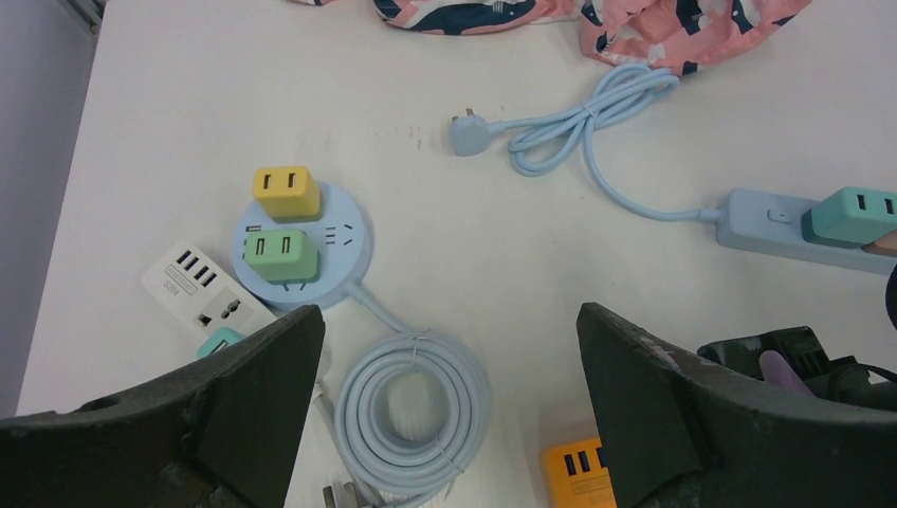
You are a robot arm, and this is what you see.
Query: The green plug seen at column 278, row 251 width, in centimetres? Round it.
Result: Something like 5 cm.
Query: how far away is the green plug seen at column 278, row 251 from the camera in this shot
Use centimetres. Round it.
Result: The camera is 31 cm from the green plug seen at column 278, row 251.
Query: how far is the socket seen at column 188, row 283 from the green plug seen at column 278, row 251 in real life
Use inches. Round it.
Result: Looks like 4 in.
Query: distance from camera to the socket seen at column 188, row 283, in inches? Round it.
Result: The depth is 14 in.
